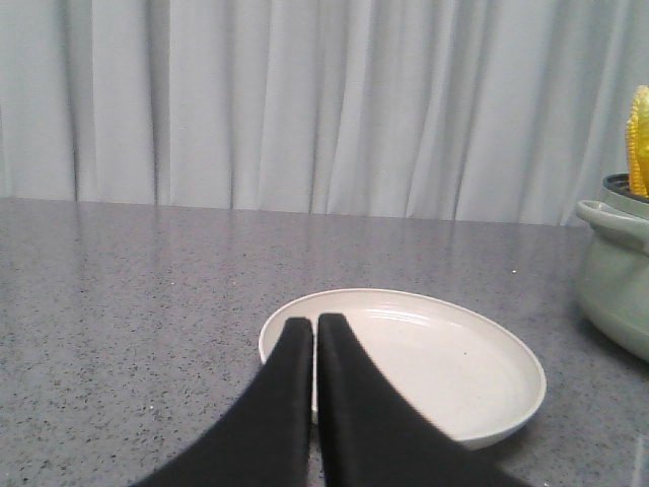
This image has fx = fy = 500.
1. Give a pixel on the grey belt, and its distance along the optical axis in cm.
I'd need a view that shows the grey belt, and this one doesn't.
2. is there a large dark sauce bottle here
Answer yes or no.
no
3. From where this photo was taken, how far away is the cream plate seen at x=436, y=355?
Roughly 38.9 centimeters from the viewpoint.
